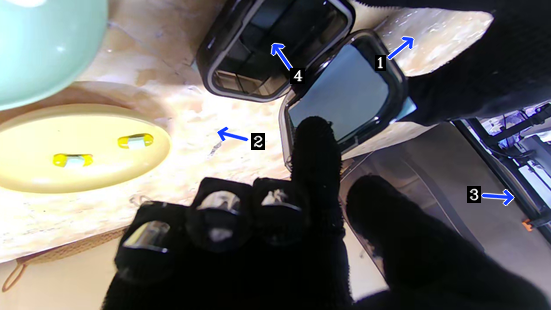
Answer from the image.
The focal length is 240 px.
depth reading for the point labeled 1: 0.204 m
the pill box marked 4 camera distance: 0.127 m
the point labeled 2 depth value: 0.223 m
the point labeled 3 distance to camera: 0.636 m
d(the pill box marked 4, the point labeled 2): 0.115 m
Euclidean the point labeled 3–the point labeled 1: 0.686 m
